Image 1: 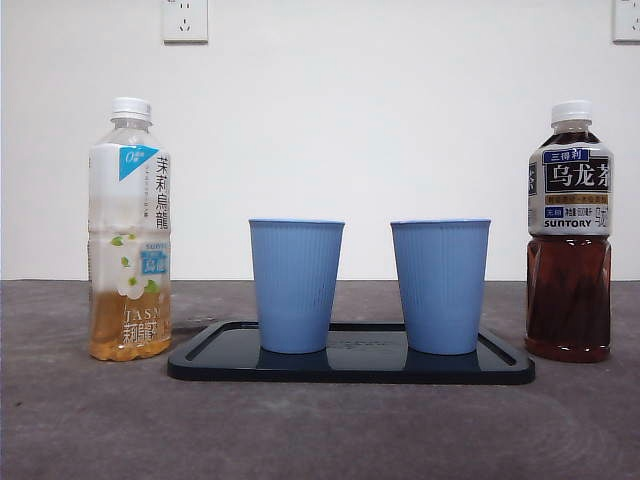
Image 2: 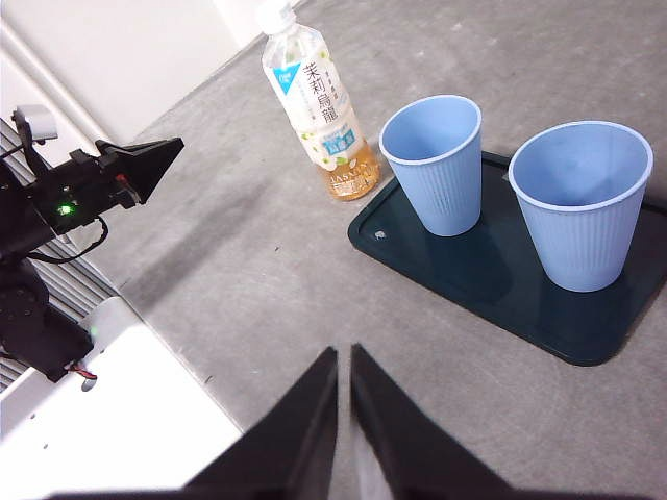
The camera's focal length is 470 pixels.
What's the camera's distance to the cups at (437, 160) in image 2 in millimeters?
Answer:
I'd estimate 357mm.
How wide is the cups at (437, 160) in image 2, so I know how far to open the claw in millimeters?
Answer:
roughly 73mm
